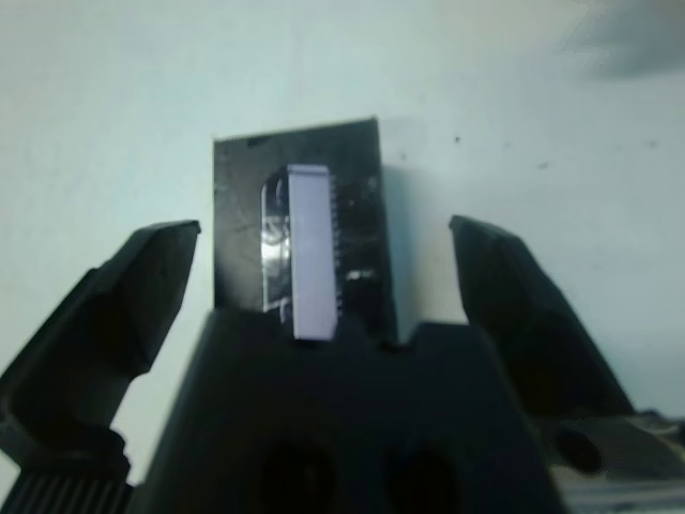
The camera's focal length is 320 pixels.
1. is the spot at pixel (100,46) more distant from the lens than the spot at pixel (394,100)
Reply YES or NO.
YES
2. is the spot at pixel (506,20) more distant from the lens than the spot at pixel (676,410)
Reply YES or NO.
YES
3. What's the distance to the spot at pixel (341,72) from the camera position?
It's roughly 13cm from the lens.
